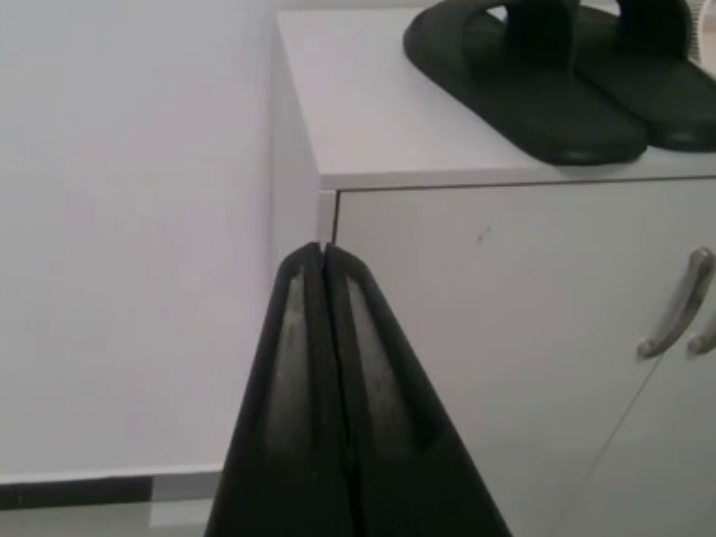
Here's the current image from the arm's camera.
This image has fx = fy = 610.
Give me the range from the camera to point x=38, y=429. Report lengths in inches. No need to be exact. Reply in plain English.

Point x=38, y=429 lies at roughly 28 inches from the camera.

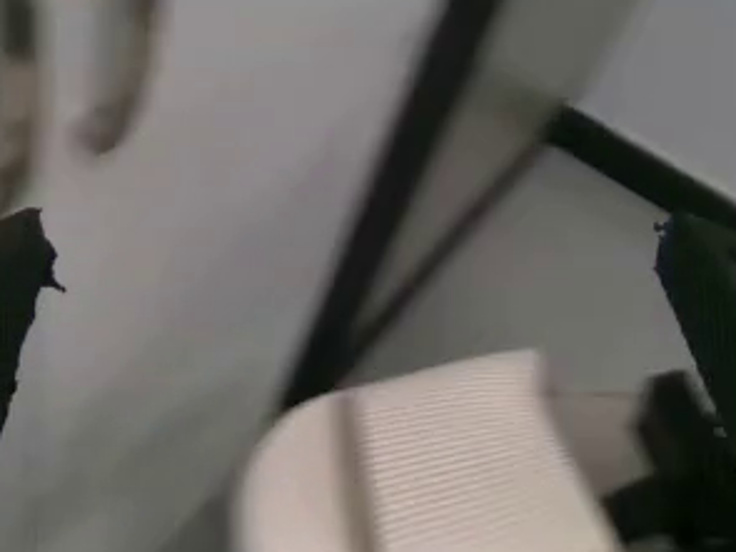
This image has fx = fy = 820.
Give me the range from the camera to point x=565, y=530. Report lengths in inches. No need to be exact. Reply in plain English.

Point x=565, y=530 lies at roughly 12 inches from the camera.

